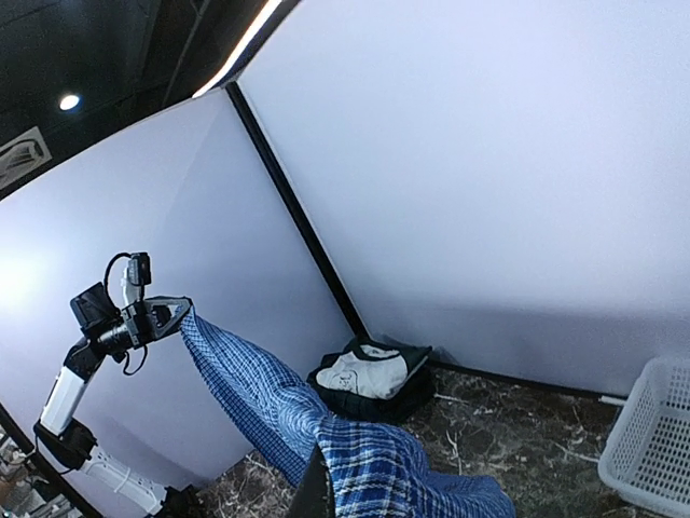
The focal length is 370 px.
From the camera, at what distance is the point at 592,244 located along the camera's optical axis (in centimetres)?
48.1

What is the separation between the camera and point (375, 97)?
66.3cm

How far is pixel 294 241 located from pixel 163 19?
2.62m

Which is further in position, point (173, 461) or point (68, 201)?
point (173, 461)

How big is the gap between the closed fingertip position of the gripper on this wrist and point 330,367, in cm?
90.0

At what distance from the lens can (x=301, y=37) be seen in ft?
2.31

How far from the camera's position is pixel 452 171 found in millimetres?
626

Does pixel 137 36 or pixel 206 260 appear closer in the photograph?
pixel 206 260

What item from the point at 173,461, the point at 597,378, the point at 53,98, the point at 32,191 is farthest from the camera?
the point at 53,98

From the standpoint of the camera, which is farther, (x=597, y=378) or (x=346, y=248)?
(x=346, y=248)

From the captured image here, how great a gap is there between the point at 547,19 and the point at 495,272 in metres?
0.46

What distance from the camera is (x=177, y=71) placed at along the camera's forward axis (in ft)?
10.03

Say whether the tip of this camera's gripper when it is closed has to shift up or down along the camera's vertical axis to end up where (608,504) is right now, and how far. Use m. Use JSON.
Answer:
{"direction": "down", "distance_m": 0.324}

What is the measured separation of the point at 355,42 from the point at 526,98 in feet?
1.12

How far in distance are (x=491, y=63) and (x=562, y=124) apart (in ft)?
0.45

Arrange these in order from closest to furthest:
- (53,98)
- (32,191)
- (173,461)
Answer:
(32,191)
(173,461)
(53,98)

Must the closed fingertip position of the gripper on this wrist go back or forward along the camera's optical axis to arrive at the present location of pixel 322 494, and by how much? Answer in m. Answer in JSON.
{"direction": "back", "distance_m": 0.029}

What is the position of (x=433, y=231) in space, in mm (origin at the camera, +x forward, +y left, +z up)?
(739, -202, 58)

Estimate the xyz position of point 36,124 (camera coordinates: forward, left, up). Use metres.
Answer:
(2.380, 2.659, 1.199)

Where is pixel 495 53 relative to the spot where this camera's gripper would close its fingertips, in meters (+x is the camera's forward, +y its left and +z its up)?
(0.351, -0.232, 0.351)

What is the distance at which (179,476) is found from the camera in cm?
86.1

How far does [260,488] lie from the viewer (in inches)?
30.69

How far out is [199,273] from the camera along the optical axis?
942mm

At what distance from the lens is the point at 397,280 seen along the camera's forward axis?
0.92 metres

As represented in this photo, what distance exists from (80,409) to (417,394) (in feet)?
2.81

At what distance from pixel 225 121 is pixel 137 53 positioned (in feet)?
8.37

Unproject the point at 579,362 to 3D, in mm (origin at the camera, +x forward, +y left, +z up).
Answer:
(597, -478, -200)
